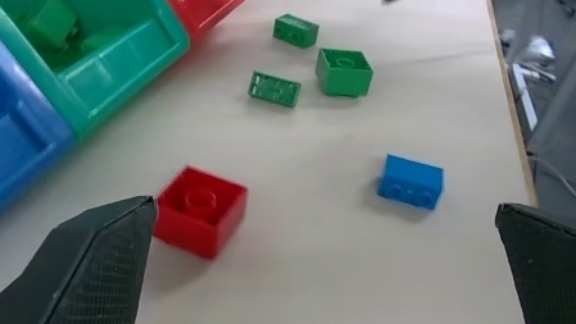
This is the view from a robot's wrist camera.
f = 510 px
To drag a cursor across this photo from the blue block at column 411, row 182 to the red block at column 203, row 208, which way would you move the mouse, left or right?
Left
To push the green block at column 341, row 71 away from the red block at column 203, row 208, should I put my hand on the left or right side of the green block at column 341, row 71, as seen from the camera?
Left
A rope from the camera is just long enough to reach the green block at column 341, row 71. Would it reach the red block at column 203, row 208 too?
Yes
